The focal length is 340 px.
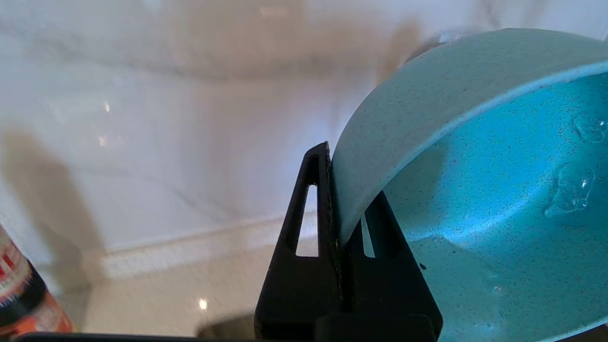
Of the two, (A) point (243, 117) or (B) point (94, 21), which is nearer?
(B) point (94, 21)

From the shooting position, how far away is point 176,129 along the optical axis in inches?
15.52

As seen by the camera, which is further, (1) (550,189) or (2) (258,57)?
(2) (258,57)

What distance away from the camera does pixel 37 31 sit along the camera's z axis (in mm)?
302

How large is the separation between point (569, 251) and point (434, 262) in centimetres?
5.9

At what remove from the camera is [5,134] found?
0.342 meters

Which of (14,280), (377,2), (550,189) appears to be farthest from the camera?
(377,2)

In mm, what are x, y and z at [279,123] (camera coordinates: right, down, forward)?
(-32, -61, 433)

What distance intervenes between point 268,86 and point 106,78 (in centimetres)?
17.3

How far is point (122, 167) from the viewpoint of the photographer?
398mm

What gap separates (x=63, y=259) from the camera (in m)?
0.438

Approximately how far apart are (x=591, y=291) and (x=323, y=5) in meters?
0.341

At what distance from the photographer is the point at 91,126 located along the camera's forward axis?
1.190 feet

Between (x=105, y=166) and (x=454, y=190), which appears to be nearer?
(x=454, y=190)

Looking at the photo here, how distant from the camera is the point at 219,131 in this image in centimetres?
41.3

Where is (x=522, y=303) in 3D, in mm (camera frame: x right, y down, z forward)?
(103, 62, 157)

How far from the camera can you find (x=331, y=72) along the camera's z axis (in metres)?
0.418

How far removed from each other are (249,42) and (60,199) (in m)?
0.295

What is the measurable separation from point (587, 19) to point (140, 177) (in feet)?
2.214

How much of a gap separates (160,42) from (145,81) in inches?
1.77

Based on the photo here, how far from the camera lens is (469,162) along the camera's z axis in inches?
6.37

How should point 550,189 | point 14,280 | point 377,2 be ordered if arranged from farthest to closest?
point 377,2 → point 14,280 → point 550,189

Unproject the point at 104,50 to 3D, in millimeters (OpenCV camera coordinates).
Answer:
(-199, -120, 328)
